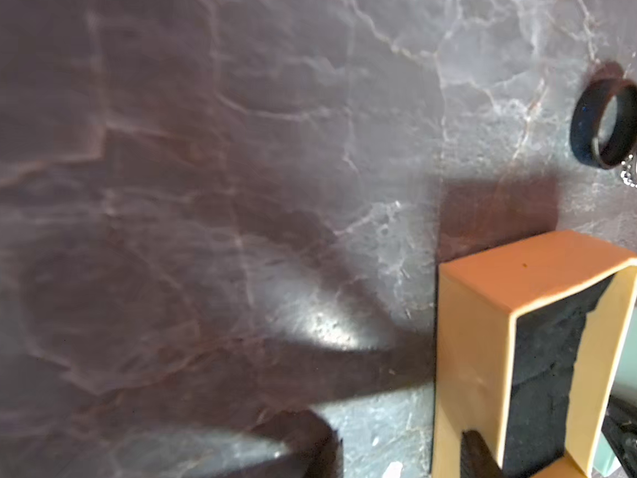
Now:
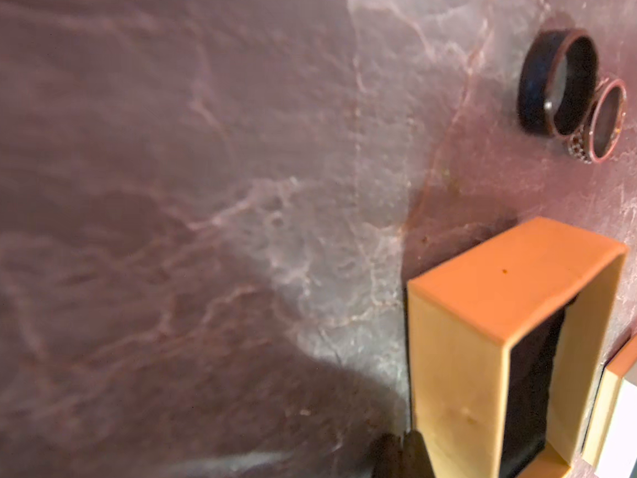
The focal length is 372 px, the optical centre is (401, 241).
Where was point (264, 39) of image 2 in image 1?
[387, 114]
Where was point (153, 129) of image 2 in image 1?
[321, 173]
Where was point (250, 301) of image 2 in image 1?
[364, 285]
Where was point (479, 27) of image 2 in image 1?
[537, 85]
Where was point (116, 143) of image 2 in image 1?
[302, 182]
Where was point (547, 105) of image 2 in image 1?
[595, 140]
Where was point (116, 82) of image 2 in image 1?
[306, 147]
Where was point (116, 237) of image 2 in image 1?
[296, 238]
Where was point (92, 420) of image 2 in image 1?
[271, 351]
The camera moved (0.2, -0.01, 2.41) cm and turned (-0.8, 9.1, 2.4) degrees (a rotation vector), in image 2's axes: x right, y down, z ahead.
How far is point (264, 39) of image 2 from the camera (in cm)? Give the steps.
In image 1: (387, 114)
Lens distortion: small, but non-square pixels can throw off triangulation
Estimated depth ≈ 4.8 cm
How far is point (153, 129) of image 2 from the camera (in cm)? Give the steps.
In image 1: (321, 173)
Lens distortion: small, but non-square pixels can throw off triangulation
Estimated depth ≈ 4.3 cm
